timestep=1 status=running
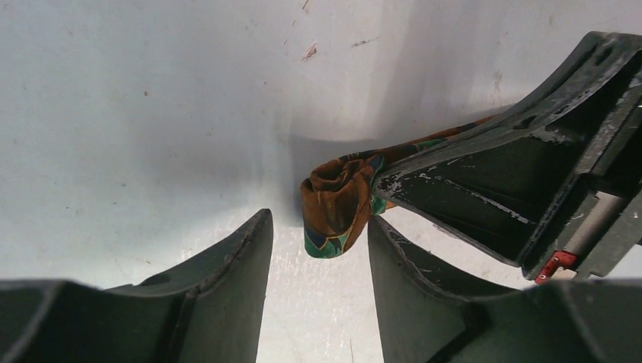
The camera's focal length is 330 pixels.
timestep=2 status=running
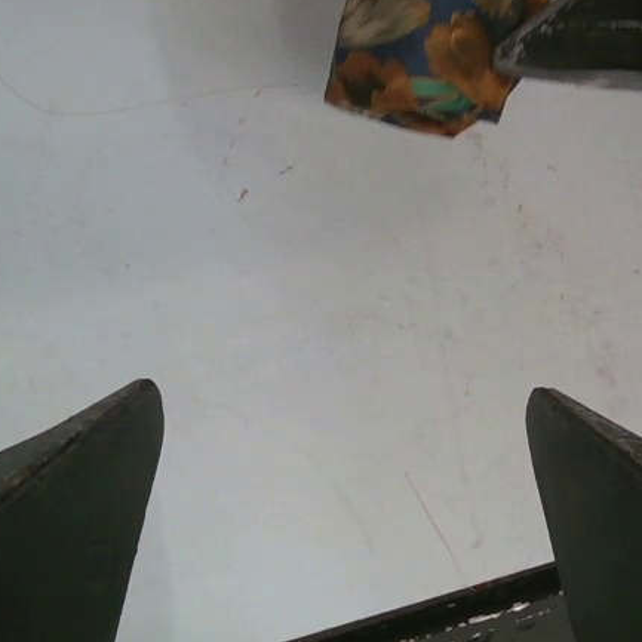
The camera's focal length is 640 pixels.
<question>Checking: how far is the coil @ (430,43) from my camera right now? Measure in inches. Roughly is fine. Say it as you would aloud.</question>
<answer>eleven inches</answer>
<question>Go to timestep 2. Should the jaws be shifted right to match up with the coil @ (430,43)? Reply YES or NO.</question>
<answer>YES</answer>
